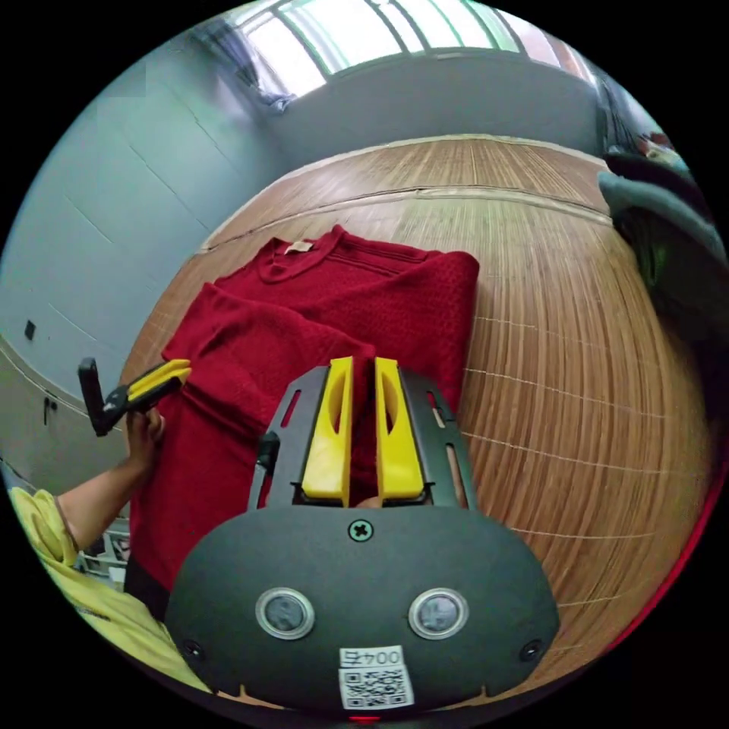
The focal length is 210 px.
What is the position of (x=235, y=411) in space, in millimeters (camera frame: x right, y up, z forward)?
(-160, -48, 231)

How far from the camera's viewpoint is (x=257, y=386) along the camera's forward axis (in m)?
0.243

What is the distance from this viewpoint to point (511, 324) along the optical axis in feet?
0.641

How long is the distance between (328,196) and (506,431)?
0.718 m

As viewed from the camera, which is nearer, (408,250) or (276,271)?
(408,250)

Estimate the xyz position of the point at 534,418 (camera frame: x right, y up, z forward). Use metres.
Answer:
(0.152, -0.041, 0.156)

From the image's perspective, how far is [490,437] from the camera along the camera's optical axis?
0.165 meters

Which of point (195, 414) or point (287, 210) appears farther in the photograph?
point (287, 210)

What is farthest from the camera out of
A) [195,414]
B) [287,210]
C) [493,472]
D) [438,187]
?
[287,210]

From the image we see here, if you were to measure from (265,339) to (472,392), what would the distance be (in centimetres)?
26.2

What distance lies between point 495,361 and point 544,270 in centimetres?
16.2

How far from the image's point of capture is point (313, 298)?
29.7 centimetres

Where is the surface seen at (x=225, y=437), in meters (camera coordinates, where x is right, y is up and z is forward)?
(-0.193, -0.087, 0.248)

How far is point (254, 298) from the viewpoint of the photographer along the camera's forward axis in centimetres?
35.5

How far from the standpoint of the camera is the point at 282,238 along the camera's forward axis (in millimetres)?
455

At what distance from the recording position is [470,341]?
0.671 ft

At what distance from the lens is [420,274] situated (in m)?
0.214

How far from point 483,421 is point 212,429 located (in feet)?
1.143

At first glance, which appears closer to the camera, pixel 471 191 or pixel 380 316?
pixel 380 316

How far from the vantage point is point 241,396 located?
0.774 feet

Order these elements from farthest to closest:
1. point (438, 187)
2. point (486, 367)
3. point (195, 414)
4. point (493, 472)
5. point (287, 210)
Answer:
point (287, 210) > point (438, 187) > point (195, 414) > point (486, 367) > point (493, 472)

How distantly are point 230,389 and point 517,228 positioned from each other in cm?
48.3

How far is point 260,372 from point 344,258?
0.214 metres
